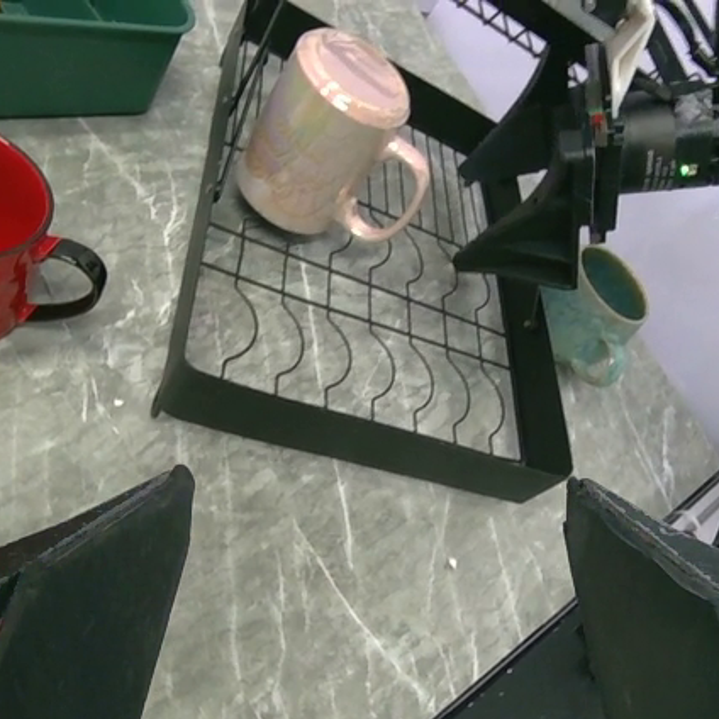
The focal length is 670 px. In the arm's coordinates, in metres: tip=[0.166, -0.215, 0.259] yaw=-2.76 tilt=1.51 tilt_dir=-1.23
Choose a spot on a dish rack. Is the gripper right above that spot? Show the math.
Dish rack: at (334, 346)
Where the gripper would land: (111, 691)
Error right in the image ≈ 0.097 m
Error up in the image ≈ 0.258 m
Image right, in the arm's axes = (cos(yaw), sin(yaw)) = (cos(-2.76), sin(-2.76)) = (-0.928, -0.372)
Image up, in the arm's axes = (-sin(yaw), cos(yaw)) = (0.372, -0.928)
Move = error right * image right + error up * image up = 0.097 * (-0.928, -0.372) + 0.258 * (0.372, -0.928) = (0.006, -0.276) m
Target = tip + move = (0.166, -0.215) + (0.006, -0.276) = (0.172, -0.491) m
Length of the move = sqrt(0.006^2 + (-0.276)^2) = 0.276 m
Lined up (within 0.02 m)? 0.276 >= 0.02, so no
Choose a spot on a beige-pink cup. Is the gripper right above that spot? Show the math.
Beige-pink cup: at (334, 109)
Where the gripper would land: (111, 691)
Error right in the image ≈ 0.023 m
Error up in the image ≈ 0.333 m
Image right, in the arm's axes = (cos(yaw), sin(yaw)) = (cos(-2.76), sin(-2.76)) = (-0.928, -0.372)
Image up, in the arm's axes = (-sin(yaw), cos(yaw)) = (0.372, -0.928)
Move = error right * image right + error up * image up = 0.023 * (-0.928, -0.372) + 0.333 * (0.372, -0.928) = (0.103, -0.318) m
Target = tip + move = (0.166, -0.215) + (0.103, -0.318) = (0.269, -0.533) m
Length of the move = sqrt(0.103^2 + (-0.318)^2) = 0.334 m
Lined up (within 0.02 m)? 0.334 >= 0.02, so no
